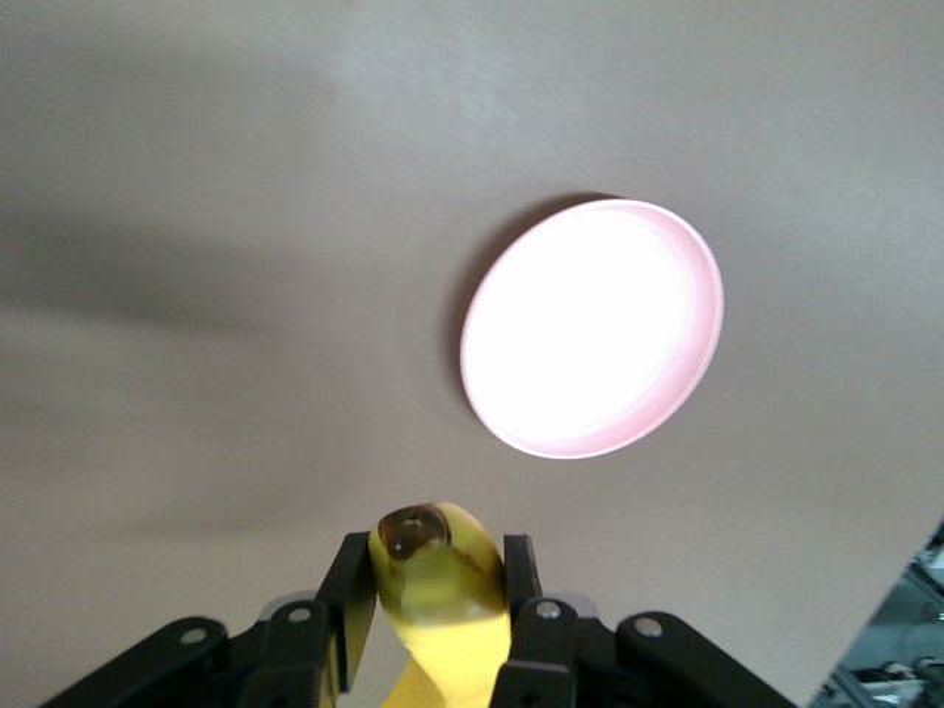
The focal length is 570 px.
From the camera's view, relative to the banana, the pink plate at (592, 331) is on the right.
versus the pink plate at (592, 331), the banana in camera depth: closer
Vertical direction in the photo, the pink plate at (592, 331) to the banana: down.
